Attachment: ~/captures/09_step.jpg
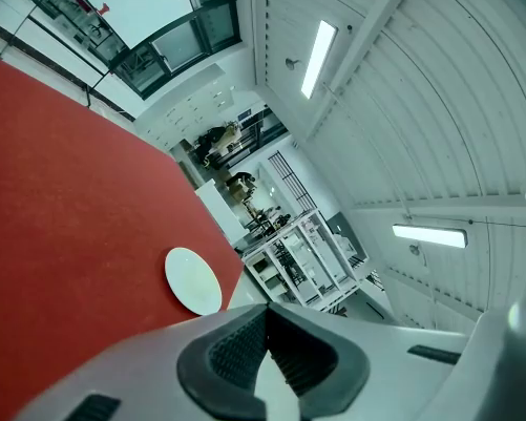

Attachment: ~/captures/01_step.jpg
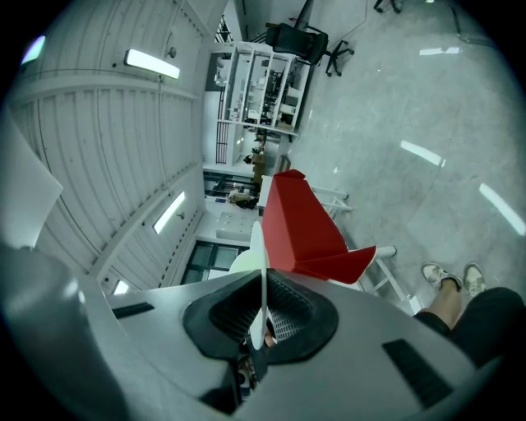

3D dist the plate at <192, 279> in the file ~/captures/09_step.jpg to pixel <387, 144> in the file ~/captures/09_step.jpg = 200.8 cm
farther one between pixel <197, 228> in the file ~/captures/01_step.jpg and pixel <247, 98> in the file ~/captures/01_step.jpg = Pixel <197, 228> in the file ~/captures/01_step.jpg
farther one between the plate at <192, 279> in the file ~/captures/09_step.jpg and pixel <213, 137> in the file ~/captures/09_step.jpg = Pixel <213, 137> in the file ~/captures/09_step.jpg
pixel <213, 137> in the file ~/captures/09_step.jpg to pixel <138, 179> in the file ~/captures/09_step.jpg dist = 305.7 cm
